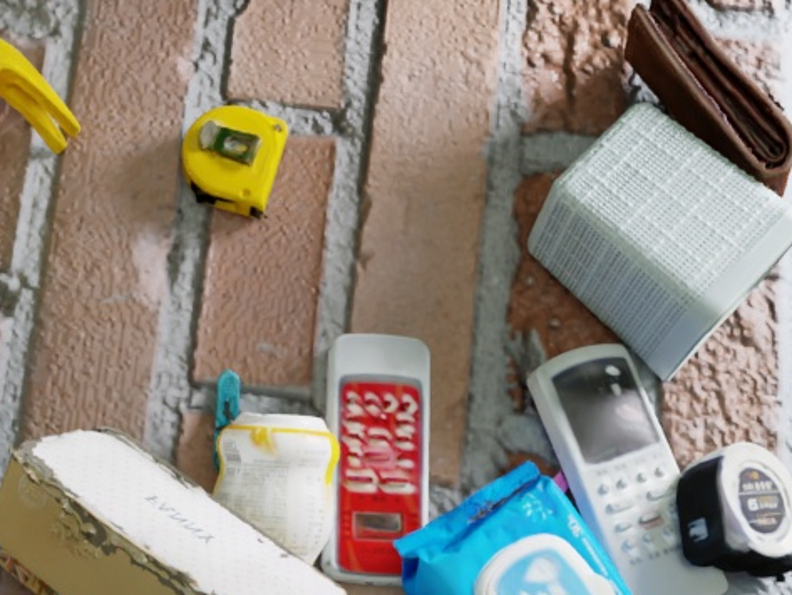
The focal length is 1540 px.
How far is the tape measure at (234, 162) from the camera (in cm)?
85.5
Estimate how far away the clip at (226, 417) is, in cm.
81.6
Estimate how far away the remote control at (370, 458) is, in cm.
81.5
